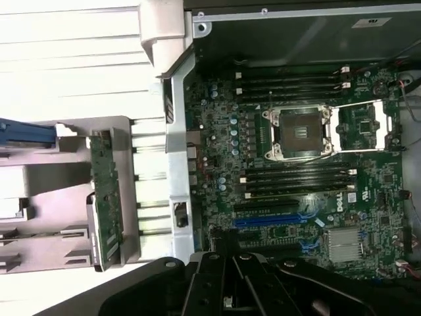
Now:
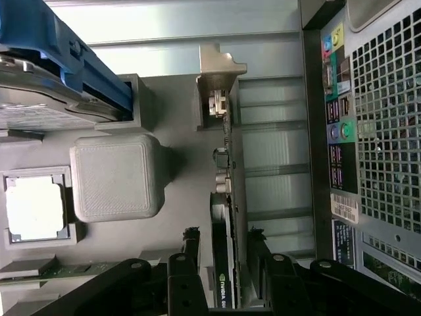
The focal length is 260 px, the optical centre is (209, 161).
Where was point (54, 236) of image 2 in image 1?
[14, 215]
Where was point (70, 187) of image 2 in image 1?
hidden
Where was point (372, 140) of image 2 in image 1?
hidden
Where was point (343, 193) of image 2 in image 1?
hidden
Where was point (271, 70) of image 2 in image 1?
[151, 114]
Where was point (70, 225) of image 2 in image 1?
[24, 209]
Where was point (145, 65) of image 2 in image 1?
[73, 111]
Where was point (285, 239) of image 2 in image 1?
[161, 220]
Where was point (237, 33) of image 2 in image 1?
[130, 91]
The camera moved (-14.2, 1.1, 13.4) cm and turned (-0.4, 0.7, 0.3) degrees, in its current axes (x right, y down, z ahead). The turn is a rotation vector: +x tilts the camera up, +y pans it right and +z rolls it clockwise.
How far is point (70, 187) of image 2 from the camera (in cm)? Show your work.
Match in image 1: hidden, so can't triangulate
Depth: about 21.3 cm
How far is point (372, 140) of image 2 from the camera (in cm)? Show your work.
Match in image 1: hidden, so can't triangulate
Depth: about 16.3 cm
